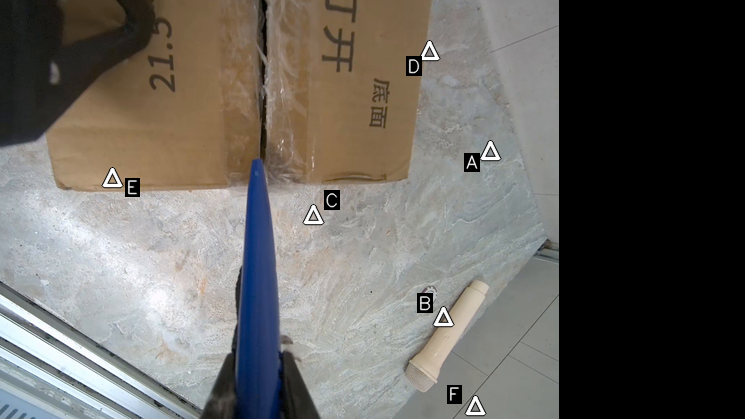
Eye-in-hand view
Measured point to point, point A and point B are 310 mm apart.
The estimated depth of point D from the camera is 408 mm.
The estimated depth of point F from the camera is 518 mm.
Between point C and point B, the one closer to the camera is point C.
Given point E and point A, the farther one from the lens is point A.
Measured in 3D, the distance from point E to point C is 290 mm.
